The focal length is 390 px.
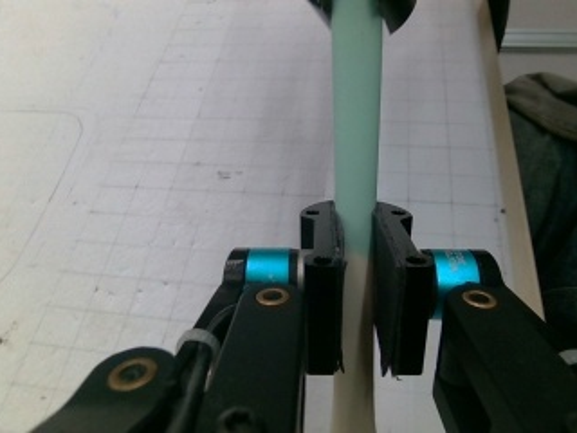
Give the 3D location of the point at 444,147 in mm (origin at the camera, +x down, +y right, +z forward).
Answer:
(-42, 94, 230)

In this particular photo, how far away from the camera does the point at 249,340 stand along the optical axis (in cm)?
6.0

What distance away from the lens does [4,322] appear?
0.22 metres

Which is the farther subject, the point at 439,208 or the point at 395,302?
the point at 439,208

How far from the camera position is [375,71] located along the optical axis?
8.8 cm

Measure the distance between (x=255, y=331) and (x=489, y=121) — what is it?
22.9cm

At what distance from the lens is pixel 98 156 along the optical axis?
270 mm

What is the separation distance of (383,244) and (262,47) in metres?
0.26

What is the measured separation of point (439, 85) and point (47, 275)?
0.27 metres

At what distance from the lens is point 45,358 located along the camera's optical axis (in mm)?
204

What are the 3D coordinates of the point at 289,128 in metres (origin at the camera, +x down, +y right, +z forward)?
(-0.057, 0.001, 0.256)

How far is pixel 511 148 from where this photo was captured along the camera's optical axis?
223mm

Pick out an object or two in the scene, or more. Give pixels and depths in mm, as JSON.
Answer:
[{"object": "green handle", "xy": [356, 116], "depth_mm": 88}]

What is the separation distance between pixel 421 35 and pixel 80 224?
267mm

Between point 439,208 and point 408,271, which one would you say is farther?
point 439,208

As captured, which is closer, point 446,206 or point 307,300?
point 307,300

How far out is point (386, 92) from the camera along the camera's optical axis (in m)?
0.26

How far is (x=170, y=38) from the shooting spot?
0.33 m
